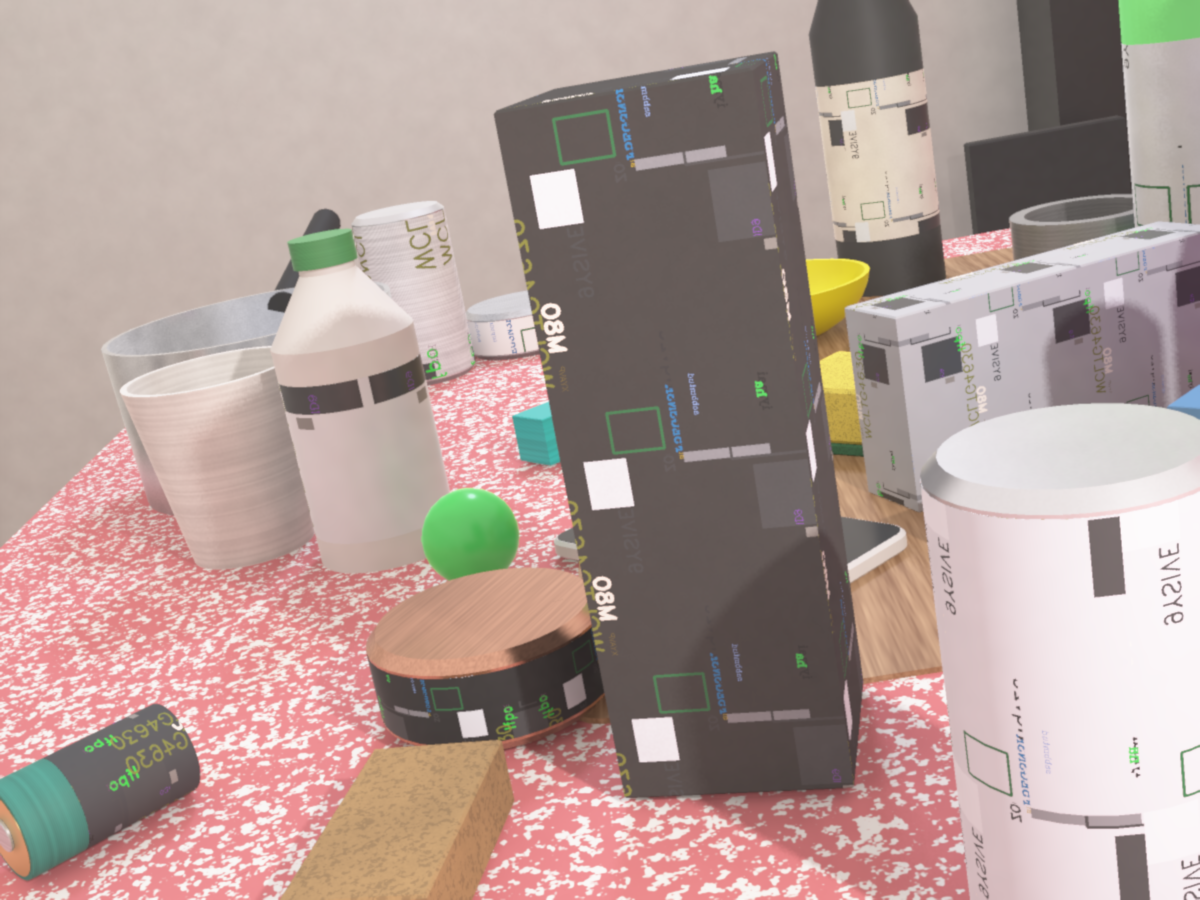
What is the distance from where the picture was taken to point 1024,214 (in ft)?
3.273

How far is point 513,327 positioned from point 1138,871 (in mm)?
792

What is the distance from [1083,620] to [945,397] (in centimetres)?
33.3

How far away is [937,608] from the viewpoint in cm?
33.7

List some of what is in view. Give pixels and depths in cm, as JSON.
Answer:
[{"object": "battery", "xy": [94, 789], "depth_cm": 47.2}]

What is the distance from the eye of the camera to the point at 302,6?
316.6cm

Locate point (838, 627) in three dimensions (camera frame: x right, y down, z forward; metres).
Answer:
(0.070, 0.052, 0.436)

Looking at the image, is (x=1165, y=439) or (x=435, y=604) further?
(x=435, y=604)

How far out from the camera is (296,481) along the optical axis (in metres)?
0.738

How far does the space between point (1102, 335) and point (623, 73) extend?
9.074 ft

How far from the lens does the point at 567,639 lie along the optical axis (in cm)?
49.4

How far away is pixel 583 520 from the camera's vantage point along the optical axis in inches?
16.66

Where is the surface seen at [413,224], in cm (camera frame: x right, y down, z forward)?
(-12.8, -15.4, 101.4)

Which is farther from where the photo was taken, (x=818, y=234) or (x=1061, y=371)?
(x=818, y=234)

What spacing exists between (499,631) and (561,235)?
0.159 m

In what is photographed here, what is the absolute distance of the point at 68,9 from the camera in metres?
3.100

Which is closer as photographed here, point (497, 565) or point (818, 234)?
point (497, 565)

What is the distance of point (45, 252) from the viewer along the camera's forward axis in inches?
126.72
